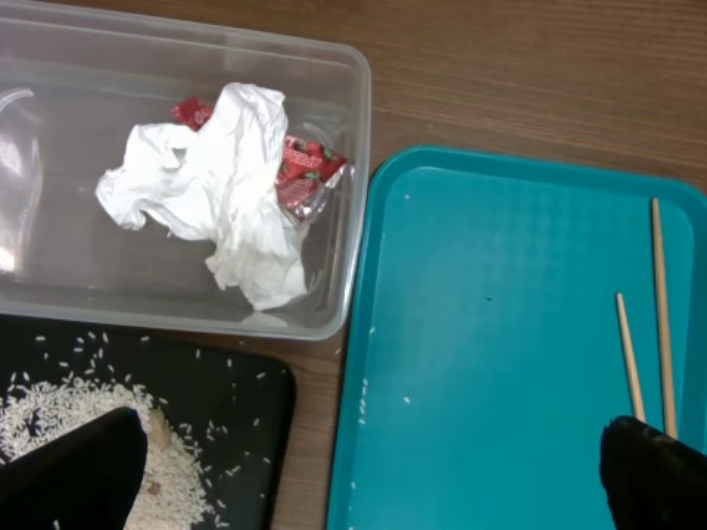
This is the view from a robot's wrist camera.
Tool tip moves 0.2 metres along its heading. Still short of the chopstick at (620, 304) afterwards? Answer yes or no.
Yes
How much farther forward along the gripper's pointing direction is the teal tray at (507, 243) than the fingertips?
0.300 metres
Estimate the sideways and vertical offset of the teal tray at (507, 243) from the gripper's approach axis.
0.111 metres right and 0.088 metres down
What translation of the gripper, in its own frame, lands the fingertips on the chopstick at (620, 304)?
0.208 metres right, 0.134 metres down and 0.279 metres forward
